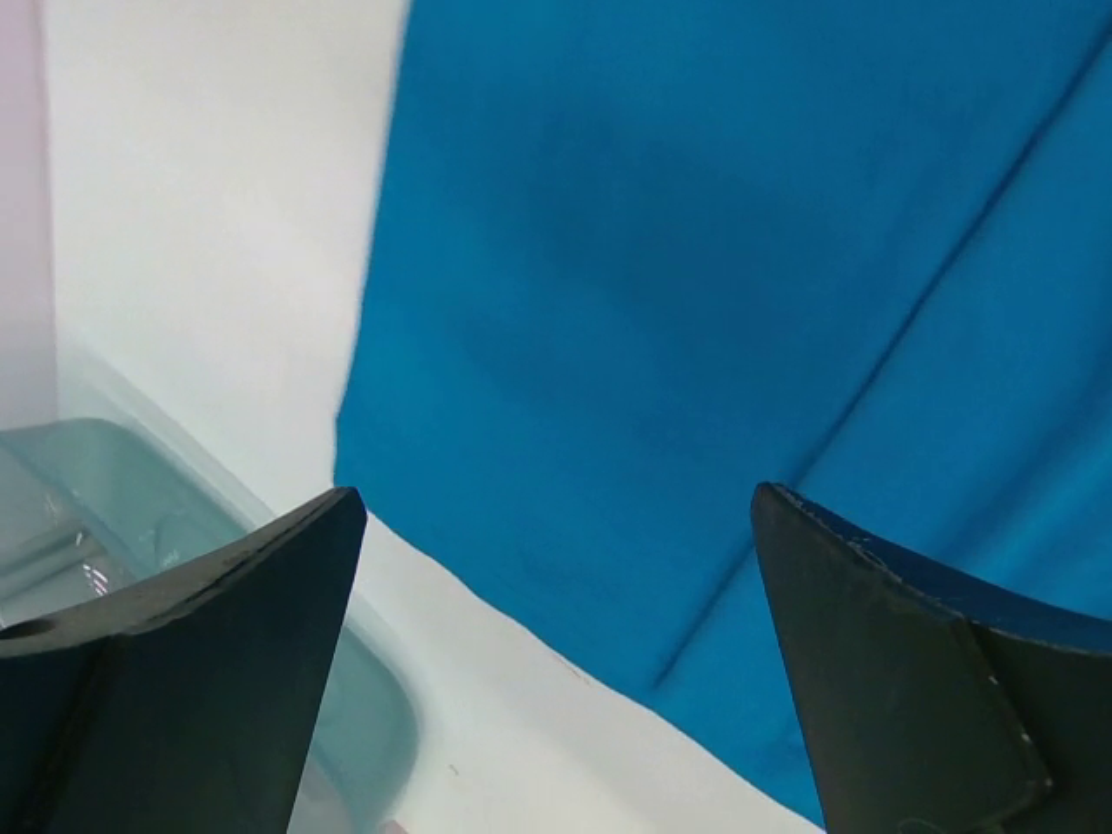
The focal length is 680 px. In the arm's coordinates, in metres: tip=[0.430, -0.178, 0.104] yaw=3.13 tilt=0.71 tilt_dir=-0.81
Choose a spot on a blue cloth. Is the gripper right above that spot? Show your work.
Blue cloth: at (708, 247)
Spot straight below the gripper: (699, 383)
Error right in the image: about 0.000 m
Error up in the image: about 0.043 m
Image right, in the arm's axes = (cos(yaw), sin(yaw)) = (cos(3.13), sin(3.13)) = (-1.000, 0.012)
Image up, in the arm's axes = (-sin(yaw), cos(yaw)) = (-0.012, -1.000)
Move = error right * image right + error up * image up = 0.000 * (-1.000, 0.012) + 0.043 * (-0.012, -1.000) = (-0.001, -0.043) m
Target = tip + move = (0.430, -0.178) + (-0.001, -0.043) = (0.429, -0.221) m
Distance to move = sqrt((-0.001)^2 + (-0.043)^2) = 0.043 m
Lined up (within 0.02 m)? 0.043 >= 0.02, so no
